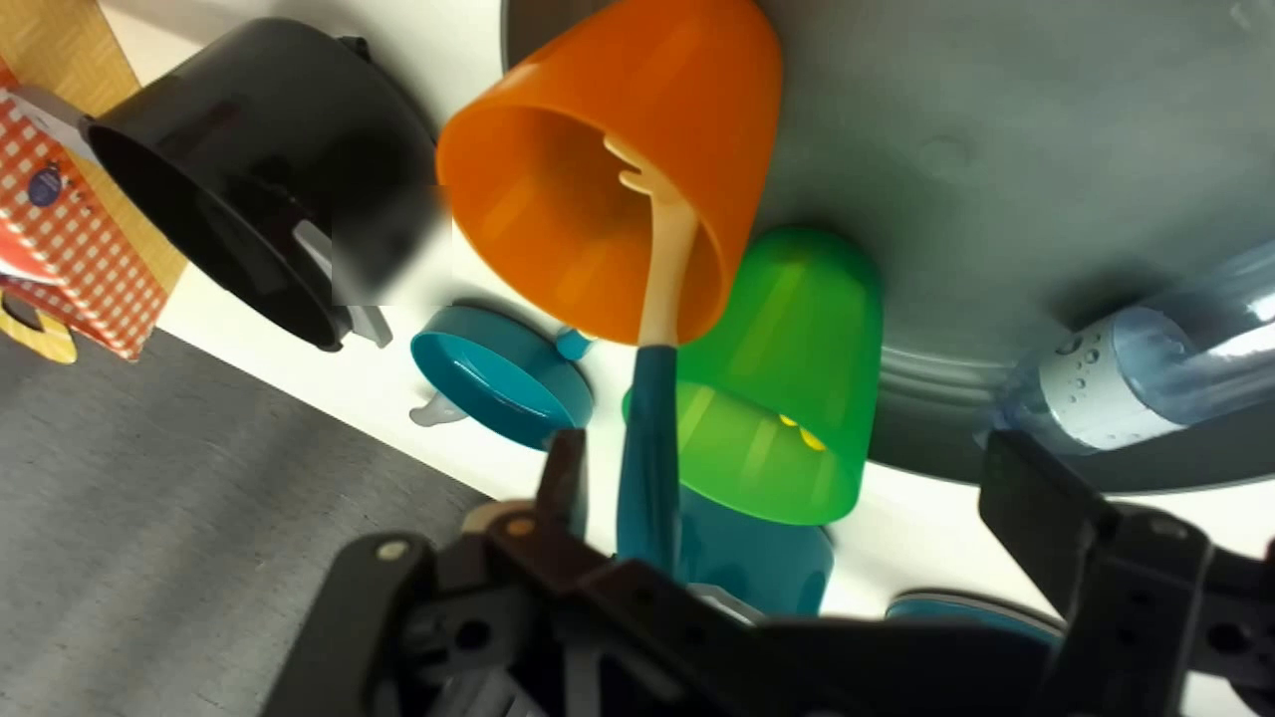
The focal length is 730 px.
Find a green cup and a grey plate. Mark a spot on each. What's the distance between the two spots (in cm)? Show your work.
Green cup: at (777, 374), depth ≈ 20.4 cm
Grey plate: at (1024, 142), depth ≈ 19.4 cm
Offset across the image ≈ 8.8 cm
Depth offset = 20.4 - 19.4 = 1.0 cm
Total distance = √(offset across the image² + depth offset²) = √(8.8² + 1.0²) = 8.9 cm
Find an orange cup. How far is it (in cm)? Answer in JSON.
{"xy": [657, 76], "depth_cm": 16.4}
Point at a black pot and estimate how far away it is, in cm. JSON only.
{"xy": [267, 142], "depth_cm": 24.8}
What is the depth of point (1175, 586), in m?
0.094
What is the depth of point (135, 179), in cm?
30.8
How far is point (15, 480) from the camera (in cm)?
96.8
